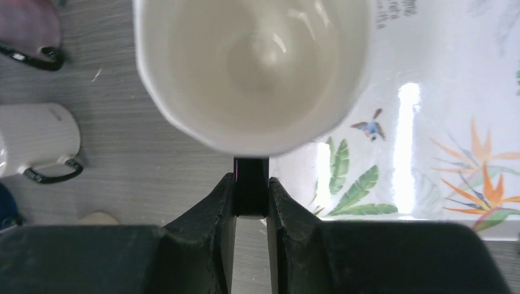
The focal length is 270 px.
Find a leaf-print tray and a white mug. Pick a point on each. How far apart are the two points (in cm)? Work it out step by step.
Leaf-print tray: at (416, 162), depth ≈ 24.8 cm
White mug: at (40, 139), depth ≈ 32.7 cm
Offset in the image plane ≈ 42.0 cm
Depth offset = 32.7 − 24.8 = 7.9 cm
Straight-line distance = √(offset in the image plane² + depth offset²) = √(42.0² + 7.9²) = 42.7 cm
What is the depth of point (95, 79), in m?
0.347
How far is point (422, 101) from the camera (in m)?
0.235
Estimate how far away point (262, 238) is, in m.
0.323
